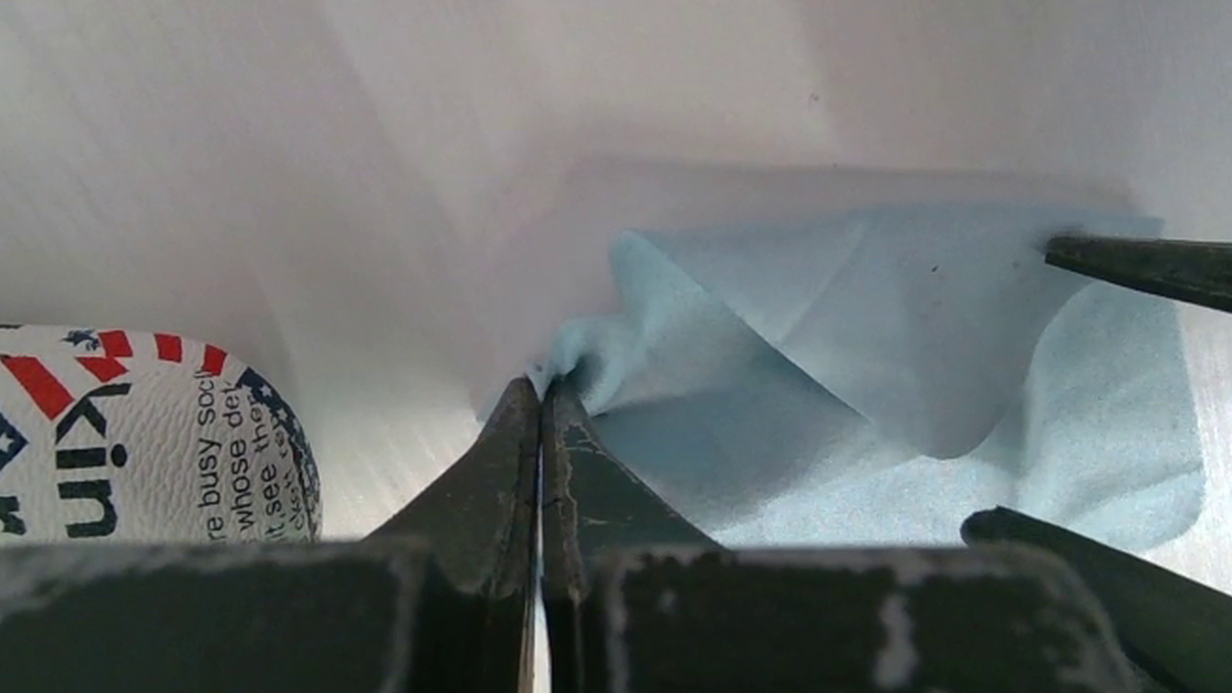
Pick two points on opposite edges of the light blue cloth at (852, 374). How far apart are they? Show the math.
Actual size ~ 12.4 cm
Edge pixels: (535, 372), (1185, 378)
Size in the image = sqrt((1185 - 535)**2 + (378 - 372)**2) = 650 px
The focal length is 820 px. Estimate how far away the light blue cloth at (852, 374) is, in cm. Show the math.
Depth = focal length * actual size / size in the image = 820 * 12.4 / 650 = 15.6 cm
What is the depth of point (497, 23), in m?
0.128
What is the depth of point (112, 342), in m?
0.127
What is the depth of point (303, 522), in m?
0.131
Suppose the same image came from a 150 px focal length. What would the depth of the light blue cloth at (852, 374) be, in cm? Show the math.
Depth = focal length * actual size / size in the image = 150 * 12.4 / 650 = 2.9 cm
